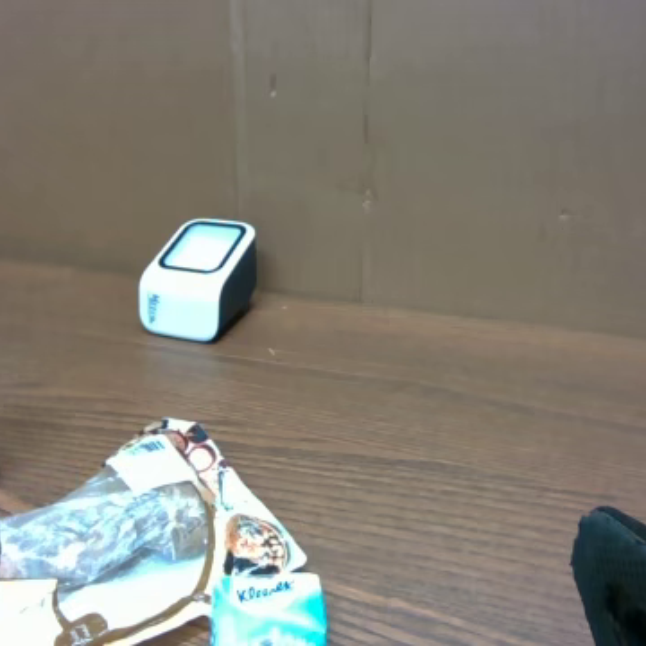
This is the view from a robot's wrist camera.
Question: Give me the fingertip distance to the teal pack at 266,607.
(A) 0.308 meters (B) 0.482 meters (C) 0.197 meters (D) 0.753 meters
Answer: C

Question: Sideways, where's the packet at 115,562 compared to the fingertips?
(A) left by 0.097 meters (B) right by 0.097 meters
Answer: A

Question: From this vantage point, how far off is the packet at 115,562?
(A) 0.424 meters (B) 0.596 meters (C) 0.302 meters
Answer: C

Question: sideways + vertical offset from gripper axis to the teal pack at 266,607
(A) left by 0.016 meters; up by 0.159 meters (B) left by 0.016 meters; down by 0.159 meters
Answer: B

